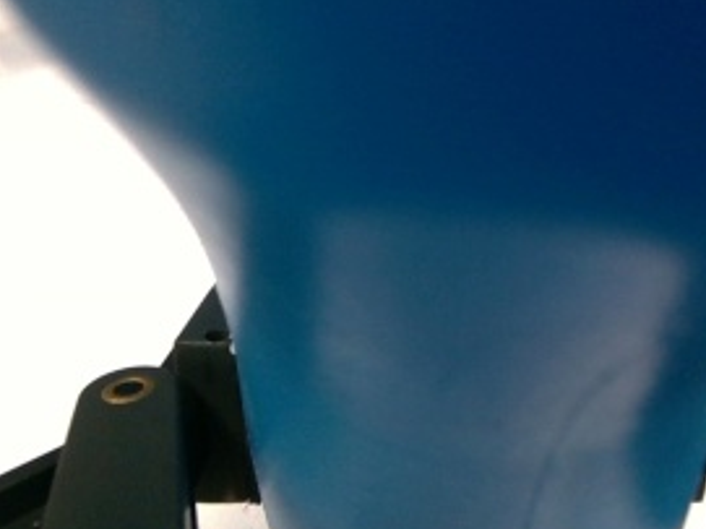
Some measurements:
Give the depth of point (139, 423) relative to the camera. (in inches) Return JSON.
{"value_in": 2.7}
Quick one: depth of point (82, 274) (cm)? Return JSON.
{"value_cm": 22.3}
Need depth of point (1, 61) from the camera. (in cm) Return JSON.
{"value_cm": 38.6}
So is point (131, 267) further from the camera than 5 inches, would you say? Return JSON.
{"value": true}
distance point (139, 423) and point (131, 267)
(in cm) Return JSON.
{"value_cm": 16.7}
